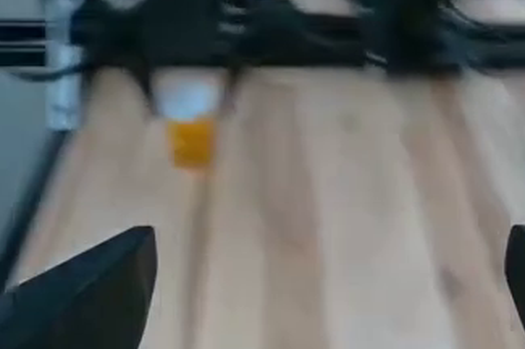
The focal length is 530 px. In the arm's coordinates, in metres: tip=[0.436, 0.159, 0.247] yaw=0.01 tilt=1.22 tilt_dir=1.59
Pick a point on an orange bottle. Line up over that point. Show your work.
Orange bottle: at (189, 125)
Going straight down, the gripper lands: below the image
Offset right in the image ≈ -0.097 m
Offset up in the image ≈ 0.291 m
Image right, in the arm's axes = (cos(yaw), sin(yaw)) = (cos(0.01), sin(0.01)) = (1.000, 0.010)
Image up, in the arm's axes = (-sin(yaw), cos(yaw)) = (-0.010, 1.000)
Move = offset right × image right + offset up × image up = -0.097 × (1.000, 0.010) + 0.291 × (-0.010, 1.000) = (-0.100, 0.290) m
Goal = tip + move = (0.436, 0.159) + (-0.100, 0.290) = (0.336, 0.449) m
Distance to move = √((-0.100)² + 0.290²) = 0.307 m
Lined up to begin with (within 0.02 m)? 0.307 ≥ 0.02, so no
